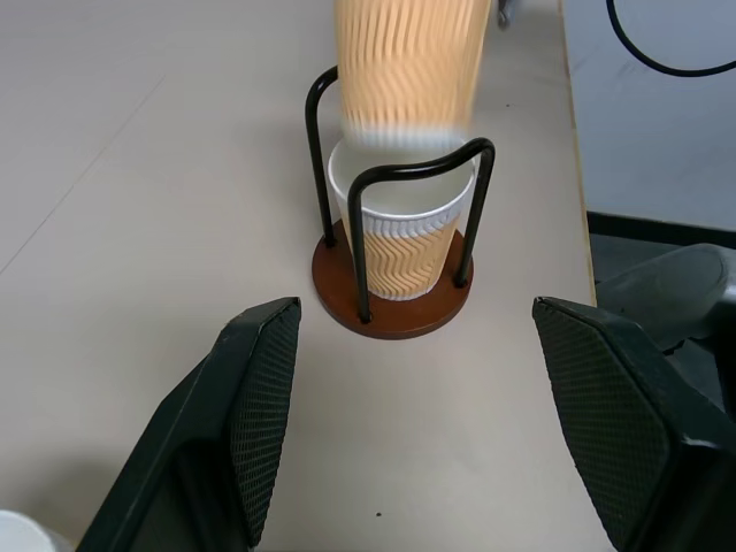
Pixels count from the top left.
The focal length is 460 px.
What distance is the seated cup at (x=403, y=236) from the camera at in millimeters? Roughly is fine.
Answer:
216 millimetres
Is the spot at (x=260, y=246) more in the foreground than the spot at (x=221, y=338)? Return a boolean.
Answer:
False
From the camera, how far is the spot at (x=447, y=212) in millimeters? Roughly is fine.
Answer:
210 millimetres
